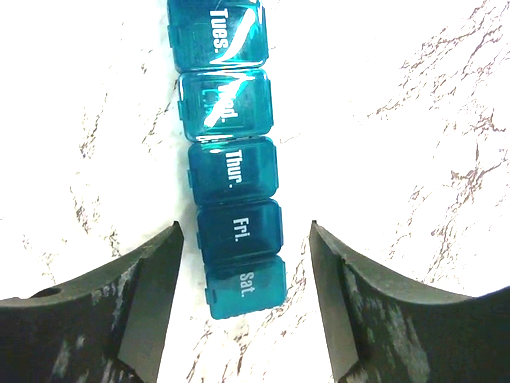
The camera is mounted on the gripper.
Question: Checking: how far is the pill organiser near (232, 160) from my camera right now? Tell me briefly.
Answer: I'd say 13.8 centimetres.

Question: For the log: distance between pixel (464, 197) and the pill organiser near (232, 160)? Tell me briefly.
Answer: Around 17.0 centimetres, point to point.

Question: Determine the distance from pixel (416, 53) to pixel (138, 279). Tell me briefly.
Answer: 18.6 centimetres

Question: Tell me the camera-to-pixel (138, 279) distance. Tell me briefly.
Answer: Approximately 9.6 centimetres.

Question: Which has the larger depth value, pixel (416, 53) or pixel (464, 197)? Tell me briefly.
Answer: Pixel (464, 197), it's more distant.

